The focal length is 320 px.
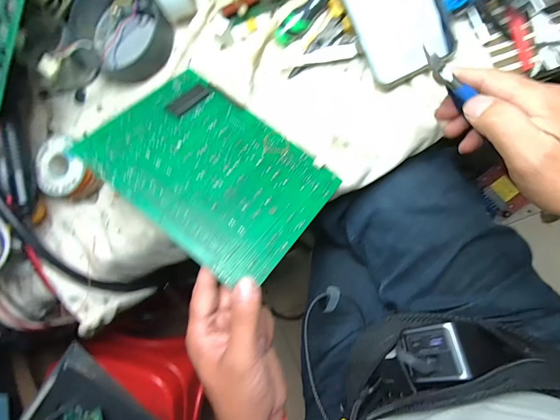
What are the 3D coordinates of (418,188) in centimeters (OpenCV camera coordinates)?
(15.5, -2.5, 36.5)

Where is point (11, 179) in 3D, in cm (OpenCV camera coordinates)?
(-29.3, -3.3, 34.5)

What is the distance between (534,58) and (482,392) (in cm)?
31.9

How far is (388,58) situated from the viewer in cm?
31.7

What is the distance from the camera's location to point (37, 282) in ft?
1.256

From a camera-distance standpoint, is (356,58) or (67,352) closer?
(356,58)

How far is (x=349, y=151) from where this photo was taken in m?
0.345

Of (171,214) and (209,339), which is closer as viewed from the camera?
(209,339)

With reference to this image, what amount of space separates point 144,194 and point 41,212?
18.0 cm

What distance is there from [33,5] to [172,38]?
17.0 centimetres

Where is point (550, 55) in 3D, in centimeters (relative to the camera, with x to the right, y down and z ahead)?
(26.6, -15.2, 32.2)

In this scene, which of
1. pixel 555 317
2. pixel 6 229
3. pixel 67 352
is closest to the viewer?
pixel 6 229

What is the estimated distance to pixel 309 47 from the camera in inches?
13.68

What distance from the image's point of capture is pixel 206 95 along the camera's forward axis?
0.349 meters

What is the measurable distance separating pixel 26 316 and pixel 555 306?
0.651m

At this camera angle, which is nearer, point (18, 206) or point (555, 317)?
point (18, 206)

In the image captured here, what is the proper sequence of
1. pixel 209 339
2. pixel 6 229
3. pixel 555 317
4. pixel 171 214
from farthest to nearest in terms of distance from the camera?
pixel 555 317
pixel 6 229
pixel 171 214
pixel 209 339

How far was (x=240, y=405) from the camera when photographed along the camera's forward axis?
0.236m

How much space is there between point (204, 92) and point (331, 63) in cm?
14.1

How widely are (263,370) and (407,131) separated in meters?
0.267

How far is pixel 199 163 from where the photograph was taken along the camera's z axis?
31.4 centimetres

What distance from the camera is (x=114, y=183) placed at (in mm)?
287

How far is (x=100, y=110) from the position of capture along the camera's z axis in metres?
0.389
